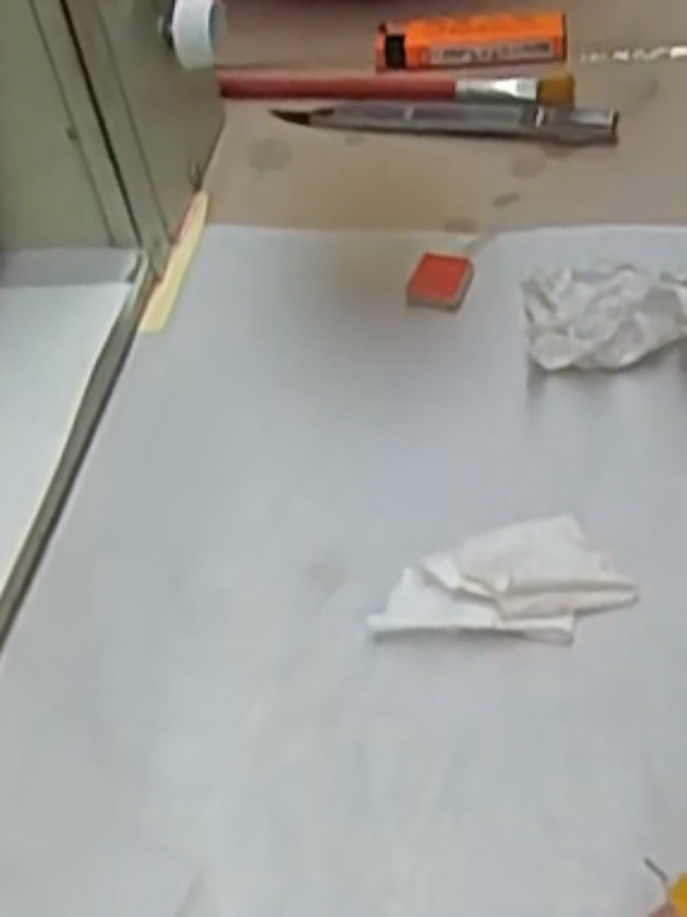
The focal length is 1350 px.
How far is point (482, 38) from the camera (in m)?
0.559
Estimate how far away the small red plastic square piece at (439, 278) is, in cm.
45.9
